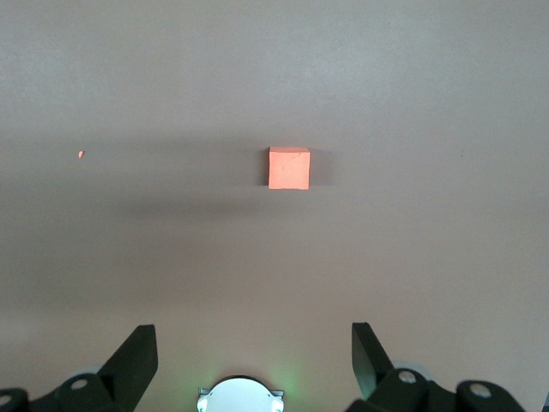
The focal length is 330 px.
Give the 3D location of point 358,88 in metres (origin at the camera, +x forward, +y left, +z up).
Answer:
(0.535, -0.132, 0.192)

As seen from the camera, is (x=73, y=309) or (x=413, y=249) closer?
(x=413, y=249)

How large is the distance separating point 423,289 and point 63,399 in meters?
0.664

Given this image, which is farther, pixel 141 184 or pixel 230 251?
pixel 230 251

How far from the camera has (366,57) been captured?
0.520m

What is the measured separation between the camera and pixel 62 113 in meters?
0.547

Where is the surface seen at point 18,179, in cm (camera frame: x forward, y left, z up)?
(58.3, 45.8, 4.9)

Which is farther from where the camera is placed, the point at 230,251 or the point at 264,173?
the point at 230,251

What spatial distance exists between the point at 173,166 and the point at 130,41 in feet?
0.670

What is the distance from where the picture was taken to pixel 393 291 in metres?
0.651

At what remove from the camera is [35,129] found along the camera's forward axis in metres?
0.555

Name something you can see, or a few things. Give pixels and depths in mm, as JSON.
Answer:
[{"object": "orange block", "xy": [288, 167], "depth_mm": 517}]

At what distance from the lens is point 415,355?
70.0cm

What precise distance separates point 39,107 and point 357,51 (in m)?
0.525

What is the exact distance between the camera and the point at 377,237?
61.6 centimetres

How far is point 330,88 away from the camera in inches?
21.07

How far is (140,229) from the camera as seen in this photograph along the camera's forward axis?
2.007ft

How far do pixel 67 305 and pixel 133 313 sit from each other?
13.3cm
